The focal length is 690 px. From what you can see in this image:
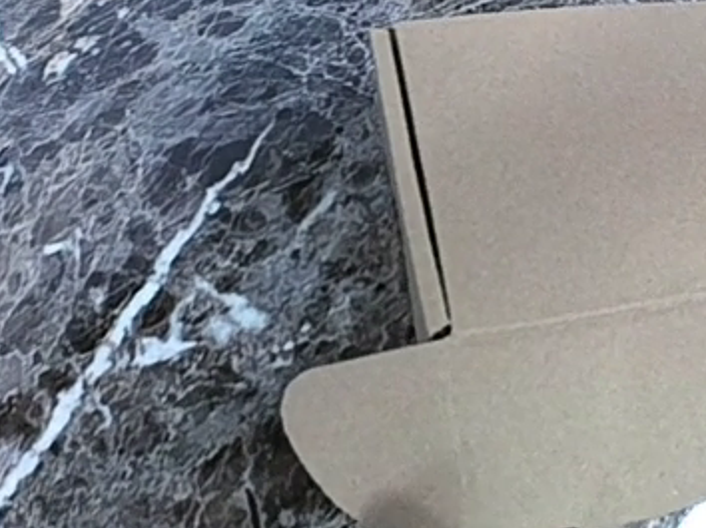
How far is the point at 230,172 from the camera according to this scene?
230mm

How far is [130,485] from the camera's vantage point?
19.2 cm

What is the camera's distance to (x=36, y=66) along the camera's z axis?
10.02 inches

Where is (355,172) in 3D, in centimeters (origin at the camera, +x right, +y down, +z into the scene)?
(0.1, -3.0, 22.6)

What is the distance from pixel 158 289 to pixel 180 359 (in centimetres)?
2.5

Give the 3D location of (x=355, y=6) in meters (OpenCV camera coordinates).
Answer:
(0.001, -0.100, 0.255)

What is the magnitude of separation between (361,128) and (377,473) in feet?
0.417

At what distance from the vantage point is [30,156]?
0.238 m

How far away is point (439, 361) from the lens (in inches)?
5.98

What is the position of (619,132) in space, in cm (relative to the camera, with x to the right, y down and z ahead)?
(7.0, -3.4, 16.9)

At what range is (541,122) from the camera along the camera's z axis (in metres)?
0.171

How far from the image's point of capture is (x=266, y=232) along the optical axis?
0.723 feet

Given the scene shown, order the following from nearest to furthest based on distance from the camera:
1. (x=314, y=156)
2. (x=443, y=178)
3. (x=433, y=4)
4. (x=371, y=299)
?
(x=443, y=178) < (x=371, y=299) < (x=314, y=156) < (x=433, y=4)

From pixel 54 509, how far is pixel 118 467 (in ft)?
0.085

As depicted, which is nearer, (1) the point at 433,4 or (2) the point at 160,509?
(2) the point at 160,509

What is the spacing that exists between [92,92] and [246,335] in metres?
0.118

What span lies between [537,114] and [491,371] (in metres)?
0.069

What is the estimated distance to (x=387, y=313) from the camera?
0.208 meters

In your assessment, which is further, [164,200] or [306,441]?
[164,200]

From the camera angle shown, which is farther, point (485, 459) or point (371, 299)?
point (371, 299)

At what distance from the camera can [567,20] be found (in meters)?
0.185

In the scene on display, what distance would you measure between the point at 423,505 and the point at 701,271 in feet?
0.284

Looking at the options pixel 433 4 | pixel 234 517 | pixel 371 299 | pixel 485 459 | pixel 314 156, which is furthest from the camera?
pixel 433 4
